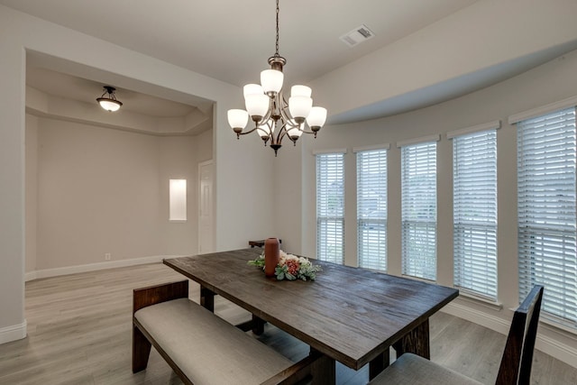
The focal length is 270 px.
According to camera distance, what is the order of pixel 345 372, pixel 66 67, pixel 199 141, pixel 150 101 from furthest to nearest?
pixel 199 141 → pixel 150 101 → pixel 66 67 → pixel 345 372

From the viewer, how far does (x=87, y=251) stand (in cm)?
511

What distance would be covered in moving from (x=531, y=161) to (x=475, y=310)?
1664 mm

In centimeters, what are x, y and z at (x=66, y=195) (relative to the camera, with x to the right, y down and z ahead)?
(-406, 5, 494)

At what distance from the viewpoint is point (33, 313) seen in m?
3.18

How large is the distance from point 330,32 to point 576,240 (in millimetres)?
2918

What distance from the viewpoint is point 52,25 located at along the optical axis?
2.80 m

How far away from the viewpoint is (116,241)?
5426 millimetres

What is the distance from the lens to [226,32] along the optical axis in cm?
291

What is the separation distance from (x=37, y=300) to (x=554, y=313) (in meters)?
5.78

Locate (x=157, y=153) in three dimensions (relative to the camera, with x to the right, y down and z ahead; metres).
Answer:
(-2.91, -0.86, 6.00)

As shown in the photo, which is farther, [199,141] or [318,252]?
[199,141]

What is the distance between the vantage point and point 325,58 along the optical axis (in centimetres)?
344

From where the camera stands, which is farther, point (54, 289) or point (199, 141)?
point (199, 141)

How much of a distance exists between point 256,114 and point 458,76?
2.04 m

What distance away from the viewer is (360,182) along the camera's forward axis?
4.09 metres

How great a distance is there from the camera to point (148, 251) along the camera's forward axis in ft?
19.0

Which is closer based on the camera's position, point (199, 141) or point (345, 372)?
point (345, 372)

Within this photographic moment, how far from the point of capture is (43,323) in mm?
2938

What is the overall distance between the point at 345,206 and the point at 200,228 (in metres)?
3.18

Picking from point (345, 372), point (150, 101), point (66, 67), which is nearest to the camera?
point (345, 372)

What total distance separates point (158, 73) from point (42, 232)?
3645 millimetres

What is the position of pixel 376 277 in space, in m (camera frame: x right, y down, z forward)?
(0.65, 0.63, 2.00)
